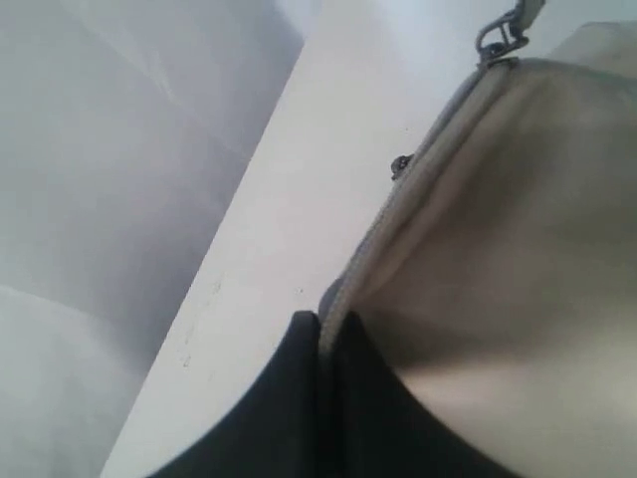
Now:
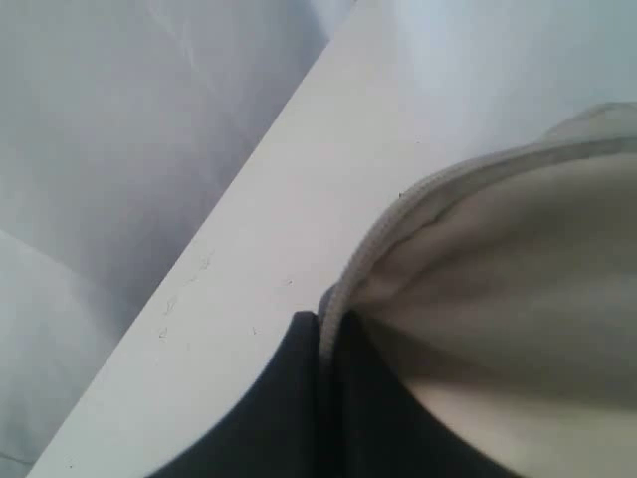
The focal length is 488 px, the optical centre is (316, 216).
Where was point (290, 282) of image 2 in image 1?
[300, 290]
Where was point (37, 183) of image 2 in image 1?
[38, 236]
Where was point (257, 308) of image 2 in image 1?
[272, 322]
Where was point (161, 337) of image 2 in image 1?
[185, 366]
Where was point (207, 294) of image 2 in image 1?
[222, 316]
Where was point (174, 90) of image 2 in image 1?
[157, 121]
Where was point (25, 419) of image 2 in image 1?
[67, 468]
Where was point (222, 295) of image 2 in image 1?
[237, 314]
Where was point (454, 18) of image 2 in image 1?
out of view
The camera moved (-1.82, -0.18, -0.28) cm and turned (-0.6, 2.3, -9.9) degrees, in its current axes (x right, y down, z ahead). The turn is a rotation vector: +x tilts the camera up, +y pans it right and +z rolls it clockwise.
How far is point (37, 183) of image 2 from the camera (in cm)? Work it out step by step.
Same point in image 1: (38, 236)
Lens distortion: small
Corrected for the turn = (38, 236) rotated by (0.6, -2.3, 9.9) degrees = (13, 180)
Disparity in x = 13 - 37 = -24 px
Pixels from centre = 13 - 316 = -303 px
Depth = (focal length · move right - pixels from centre · move ahead) / disparity = (488 · (-1.82) - (-303) · (-0.28)) / (-24) = (-888.16 - 84.84) / (-24) = -973 / (-24) = 40.5 cm
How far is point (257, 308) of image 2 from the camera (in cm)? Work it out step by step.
Same point in image 1: (272, 322)
Lens distortion: small
Corrected for the turn = (272, 322) rotated by (0.6, -2.3, 9.9) degrees = (235, 306)
Disparity in x = 235 - 257 = -22 px
Pixels from centre = 235 - 316 = -81 px
Depth = (focal length · move right - pixels from centre · move ahead) / disparity = (488 · (-1.82) - (-81) · (-0.28)) / (-22) = (-888.16 - 22.68) / (-22) = -910.84 / (-22) = 41.4 cm
